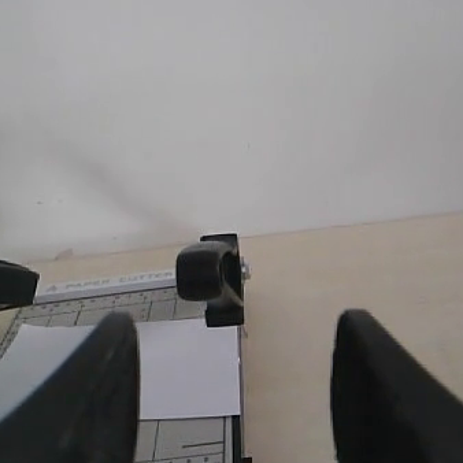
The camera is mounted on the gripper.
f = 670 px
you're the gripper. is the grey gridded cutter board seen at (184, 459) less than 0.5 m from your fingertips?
yes
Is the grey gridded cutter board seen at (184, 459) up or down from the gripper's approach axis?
down
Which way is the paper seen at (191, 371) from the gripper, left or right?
left
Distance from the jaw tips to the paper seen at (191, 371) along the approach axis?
0.277 m
